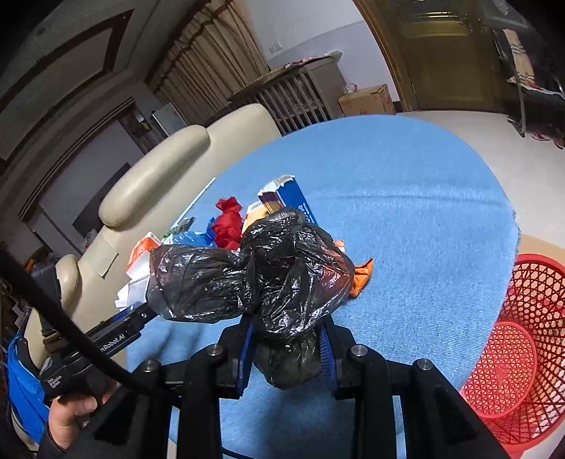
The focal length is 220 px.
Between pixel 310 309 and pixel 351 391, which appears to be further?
pixel 310 309

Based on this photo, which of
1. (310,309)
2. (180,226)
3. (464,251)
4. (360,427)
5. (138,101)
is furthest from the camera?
(138,101)

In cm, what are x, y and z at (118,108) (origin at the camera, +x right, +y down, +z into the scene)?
(-324.4, -251.7, 302.7)

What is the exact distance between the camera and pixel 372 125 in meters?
0.508

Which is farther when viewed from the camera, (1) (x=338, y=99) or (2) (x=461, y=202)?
(1) (x=338, y=99)

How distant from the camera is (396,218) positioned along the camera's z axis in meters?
0.256

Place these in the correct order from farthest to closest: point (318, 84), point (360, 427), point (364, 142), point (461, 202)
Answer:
point (318, 84) > point (364, 142) > point (461, 202) > point (360, 427)

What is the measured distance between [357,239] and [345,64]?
256.5cm

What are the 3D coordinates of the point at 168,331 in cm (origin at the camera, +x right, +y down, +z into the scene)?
(-19.5, 17.0, 31.4)

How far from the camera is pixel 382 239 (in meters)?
0.246

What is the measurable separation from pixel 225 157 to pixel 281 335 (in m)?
0.891

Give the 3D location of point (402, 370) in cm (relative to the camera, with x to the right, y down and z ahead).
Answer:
(4.6, 5.2, 6.3)

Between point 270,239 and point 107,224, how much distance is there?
77.5cm

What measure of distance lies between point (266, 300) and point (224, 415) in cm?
18.7

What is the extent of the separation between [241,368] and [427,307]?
176 millimetres

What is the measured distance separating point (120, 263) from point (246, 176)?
53.7 centimetres

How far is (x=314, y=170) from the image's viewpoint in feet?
1.504

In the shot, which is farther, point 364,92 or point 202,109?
point 202,109

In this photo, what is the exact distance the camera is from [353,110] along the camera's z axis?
1.917 meters

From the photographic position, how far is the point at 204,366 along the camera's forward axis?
0.209ft

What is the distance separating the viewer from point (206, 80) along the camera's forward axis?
2.877 metres

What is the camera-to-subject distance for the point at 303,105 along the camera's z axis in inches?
77.54

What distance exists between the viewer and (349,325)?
192 millimetres
